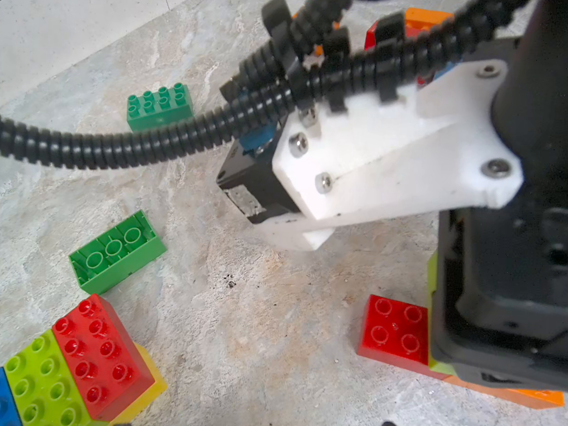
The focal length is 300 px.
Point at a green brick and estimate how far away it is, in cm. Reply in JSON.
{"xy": [122, 249], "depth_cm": 22.4}
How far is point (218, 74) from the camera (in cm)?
33.6
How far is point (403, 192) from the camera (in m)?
0.09
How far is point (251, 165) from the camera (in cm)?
10.5
